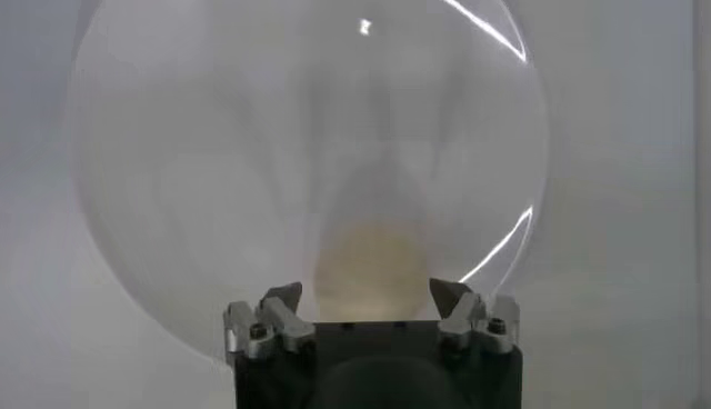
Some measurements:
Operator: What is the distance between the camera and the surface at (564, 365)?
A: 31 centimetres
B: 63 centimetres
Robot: A
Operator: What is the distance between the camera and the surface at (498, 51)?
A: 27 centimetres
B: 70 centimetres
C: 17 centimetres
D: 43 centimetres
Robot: A
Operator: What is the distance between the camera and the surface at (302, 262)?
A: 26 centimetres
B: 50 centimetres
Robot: A
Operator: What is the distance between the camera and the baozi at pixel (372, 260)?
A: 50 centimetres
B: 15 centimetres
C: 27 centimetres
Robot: C
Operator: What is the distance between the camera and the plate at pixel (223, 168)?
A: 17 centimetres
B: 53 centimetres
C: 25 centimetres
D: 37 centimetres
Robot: C
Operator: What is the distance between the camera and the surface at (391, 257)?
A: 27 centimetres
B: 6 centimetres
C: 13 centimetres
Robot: A
